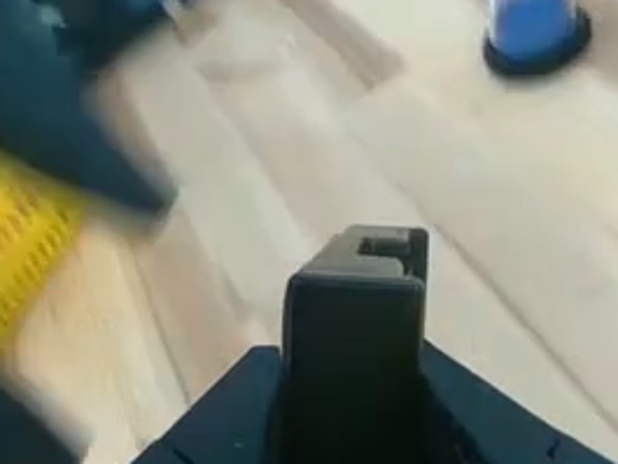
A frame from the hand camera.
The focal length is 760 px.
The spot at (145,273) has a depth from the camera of 0.368 m.
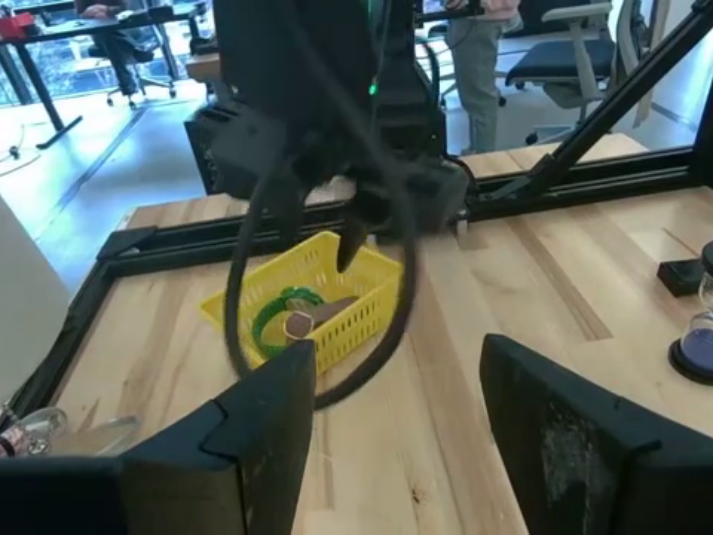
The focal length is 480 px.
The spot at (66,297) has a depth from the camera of 0.233 m.
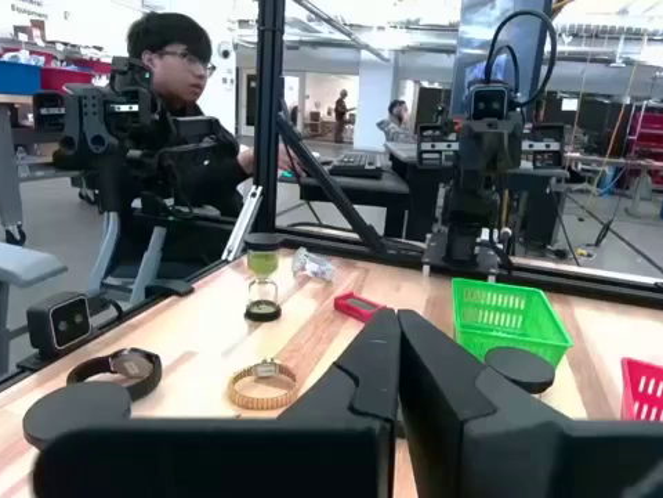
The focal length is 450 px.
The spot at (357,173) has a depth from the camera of 1.330 m.
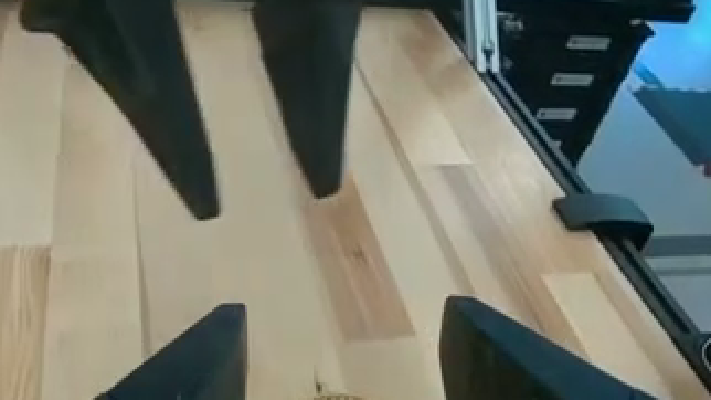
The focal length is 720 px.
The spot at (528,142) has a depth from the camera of 0.524 m.
